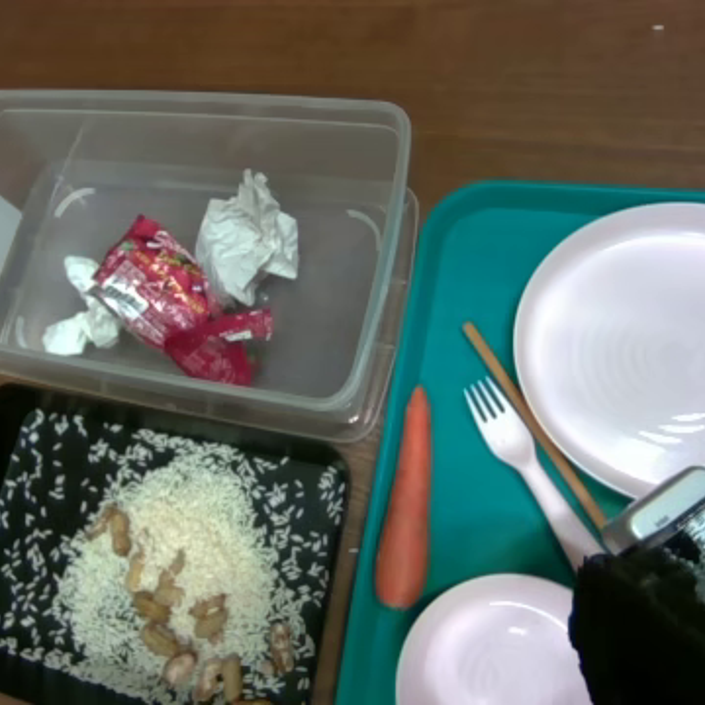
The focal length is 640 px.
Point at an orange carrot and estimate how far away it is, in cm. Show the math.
Location: (408, 519)
Opposite edges: (400, 608), (407, 404)
Apparent span = √((407 - 400)² + (608 - 404)²) = 204 px
Actual span ≈ 11.9 cm
Distance from the camera = focal length · actual span / apparent span = 640 · 11.9 / 204 = 37.3 cm
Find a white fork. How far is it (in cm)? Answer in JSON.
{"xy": [502, 429], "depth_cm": 38.4}
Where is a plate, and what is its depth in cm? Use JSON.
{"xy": [698, 343], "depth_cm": 37.4}
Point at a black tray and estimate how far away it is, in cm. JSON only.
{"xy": [10, 674], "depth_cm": 41.9}
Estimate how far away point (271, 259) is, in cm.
42.8
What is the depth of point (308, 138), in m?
0.40
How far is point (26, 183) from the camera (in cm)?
50.2
